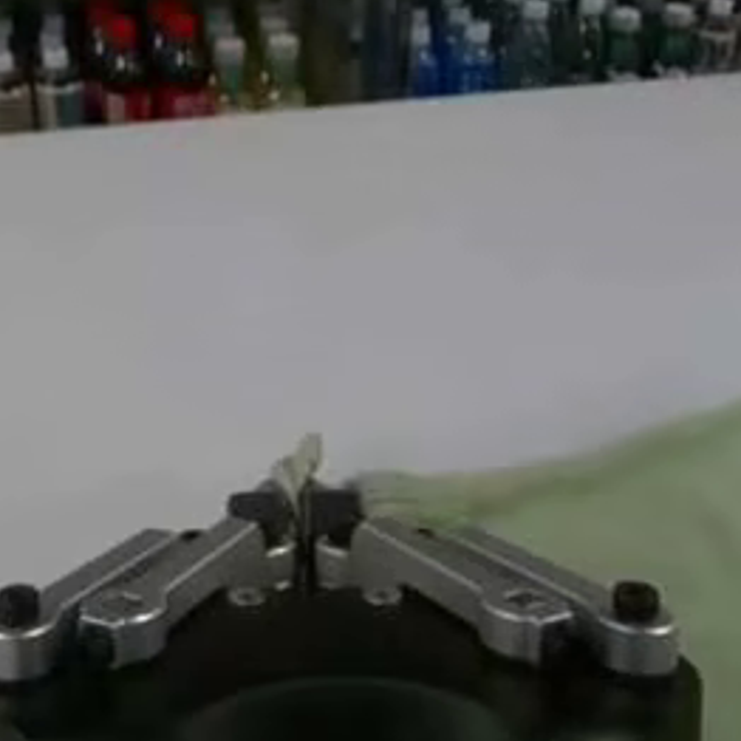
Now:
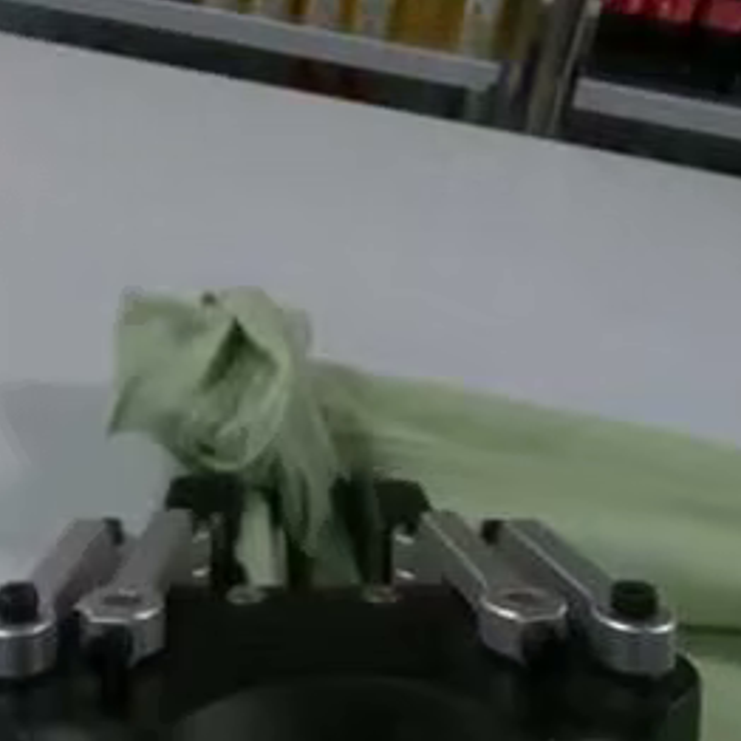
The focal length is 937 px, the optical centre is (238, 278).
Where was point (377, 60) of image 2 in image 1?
out of view
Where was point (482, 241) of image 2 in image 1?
[580, 368]
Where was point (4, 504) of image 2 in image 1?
out of view
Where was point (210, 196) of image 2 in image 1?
[195, 448]
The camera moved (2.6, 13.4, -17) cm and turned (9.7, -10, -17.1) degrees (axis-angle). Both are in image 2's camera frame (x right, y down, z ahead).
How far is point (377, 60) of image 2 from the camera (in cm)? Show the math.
In image 1: out of view, so can't triangulate
Depth ≈ 129.6 cm
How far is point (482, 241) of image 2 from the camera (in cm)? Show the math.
In image 1: (580, 368)
Lens distortion: small
With the camera's turn undone = (580, 368) rotated by (-9.7, 10, 17.1) degrees = (724, 682)
Disparity in y = 682 - 241 = 441 px
Pixels from centre = 682 - 278 = 404 px
Depth = (focal length × move down - pixels from centre × move ahead) / disparity = (937 × 13.4 - 404 × (-17)) / 441 = (12555.8 - (-6868)) / 441 = 19423.8 / 441 = 44.0 cm
